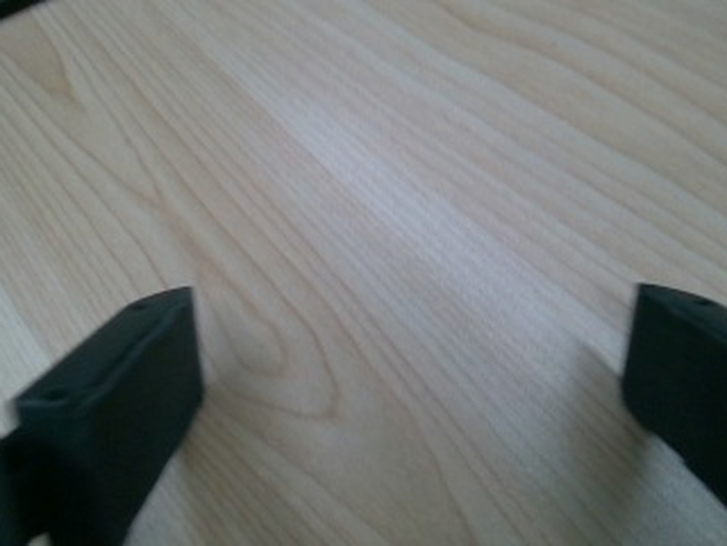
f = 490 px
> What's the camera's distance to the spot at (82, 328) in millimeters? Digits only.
106
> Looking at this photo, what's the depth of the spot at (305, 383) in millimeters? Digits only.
100
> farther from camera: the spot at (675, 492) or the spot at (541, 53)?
spot at (541, 53)
